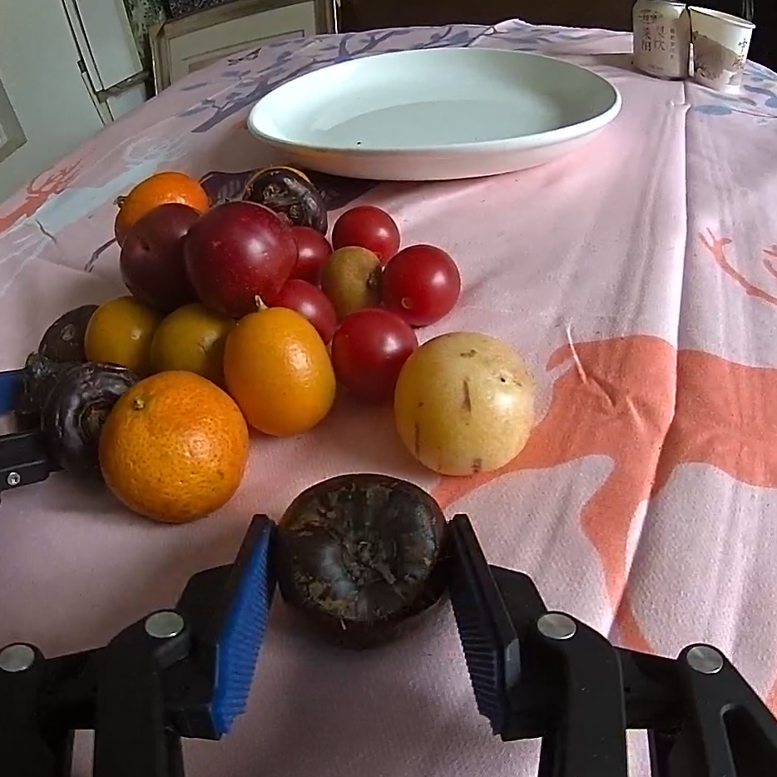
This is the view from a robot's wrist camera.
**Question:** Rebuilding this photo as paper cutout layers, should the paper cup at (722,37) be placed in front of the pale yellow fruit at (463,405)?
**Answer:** No.

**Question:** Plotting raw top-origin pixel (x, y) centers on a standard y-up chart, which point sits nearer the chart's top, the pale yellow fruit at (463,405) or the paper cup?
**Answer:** The pale yellow fruit.

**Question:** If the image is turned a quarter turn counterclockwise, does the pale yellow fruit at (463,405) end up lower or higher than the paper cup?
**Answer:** Lower.

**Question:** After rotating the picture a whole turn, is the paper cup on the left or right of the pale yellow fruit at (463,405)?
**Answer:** Right.

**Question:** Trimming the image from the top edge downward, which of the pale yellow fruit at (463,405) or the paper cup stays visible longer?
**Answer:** The pale yellow fruit.

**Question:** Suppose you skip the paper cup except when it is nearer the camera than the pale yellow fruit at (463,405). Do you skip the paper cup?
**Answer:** Yes.

